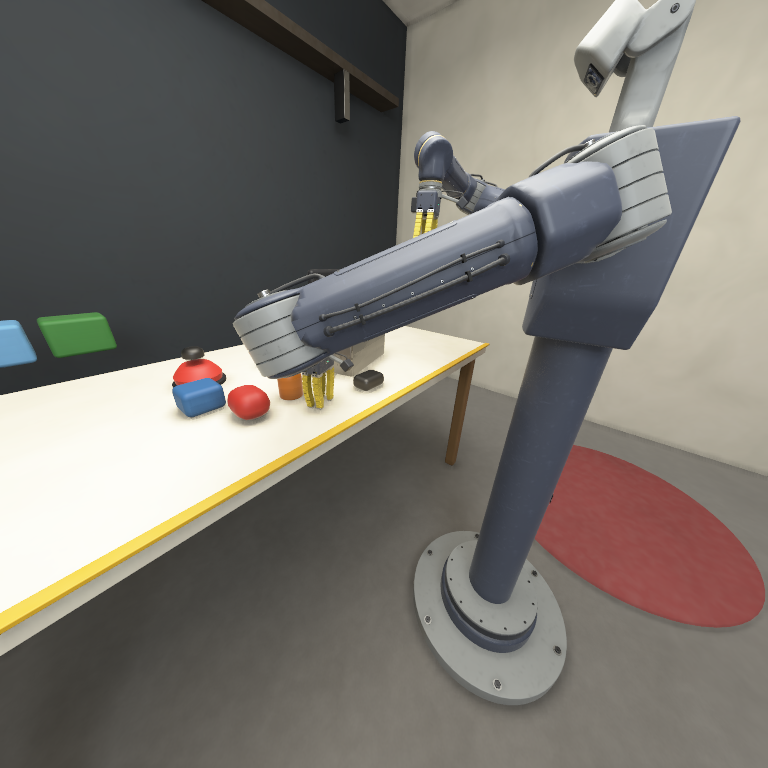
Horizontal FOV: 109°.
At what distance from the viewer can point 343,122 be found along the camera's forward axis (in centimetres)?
194.5

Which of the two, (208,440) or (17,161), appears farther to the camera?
(17,161)

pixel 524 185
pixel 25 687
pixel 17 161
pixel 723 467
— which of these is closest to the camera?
pixel 524 185

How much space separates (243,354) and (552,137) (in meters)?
2.499

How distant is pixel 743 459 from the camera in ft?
5.950

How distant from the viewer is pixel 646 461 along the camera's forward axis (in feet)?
6.108

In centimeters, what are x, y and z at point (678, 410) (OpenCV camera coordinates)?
(208.6, 18.8, 193.9)

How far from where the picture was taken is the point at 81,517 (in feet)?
1.456

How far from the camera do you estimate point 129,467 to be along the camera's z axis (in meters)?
0.547

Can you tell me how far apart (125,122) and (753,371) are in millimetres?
3645

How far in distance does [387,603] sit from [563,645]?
60.2cm

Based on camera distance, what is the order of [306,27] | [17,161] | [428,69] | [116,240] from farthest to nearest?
1. [428,69]
2. [306,27]
3. [116,240]
4. [17,161]

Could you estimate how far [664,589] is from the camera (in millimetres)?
1120

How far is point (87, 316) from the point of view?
1.073m

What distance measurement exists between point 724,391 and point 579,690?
2.053m

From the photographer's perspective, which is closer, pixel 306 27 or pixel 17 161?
pixel 17 161

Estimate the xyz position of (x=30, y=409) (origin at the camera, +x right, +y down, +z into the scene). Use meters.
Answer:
(-0.930, 0.067, 0.720)

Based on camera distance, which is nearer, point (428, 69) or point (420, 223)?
point (420, 223)

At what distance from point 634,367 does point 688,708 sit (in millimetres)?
1867

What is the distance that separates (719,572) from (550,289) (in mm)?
1687

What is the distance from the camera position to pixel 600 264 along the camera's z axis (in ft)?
1.427

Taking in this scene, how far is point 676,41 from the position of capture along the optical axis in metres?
0.405

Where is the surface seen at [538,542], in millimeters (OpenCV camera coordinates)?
(726, 745, 1286)
